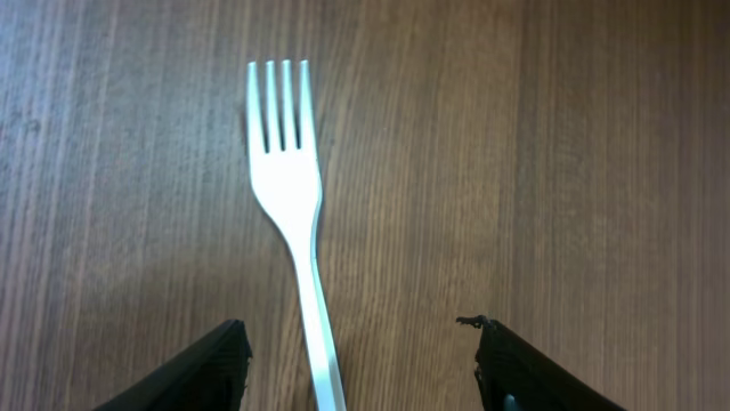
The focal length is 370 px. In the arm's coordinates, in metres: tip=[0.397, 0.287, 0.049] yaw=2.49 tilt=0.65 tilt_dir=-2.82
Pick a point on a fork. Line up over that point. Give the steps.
Fork: at (282, 158)
Going straight down, the gripper lands at: (305, 299)
Error right in the image: about -0.011 m
Error up in the image: about 0.056 m
Image right, in the arm's axes = (cos(yaw), sin(yaw)) = (cos(2.49), sin(2.49)) = (-0.795, 0.606)
Image up, in the arm's axes = (-sin(yaw), cos(yaw)) = (-0.606, -0.795)
Move = error right * image right + error up * image up = -0.011 * (-0.795, 0.606) + 0.056 * (-0.606, -0.795) = (-0.025, -0.051) m
Target = tip + move = (0.397, 0.287) + (-0.025, -0.051) = (0.372, 0.236) m
Distance to move = sqrt((-0.025)^2 + (-0.051)^2) = 0.057 m
Lined up before the move (within 0.02 m)? 0.057 >= 0.02, so no
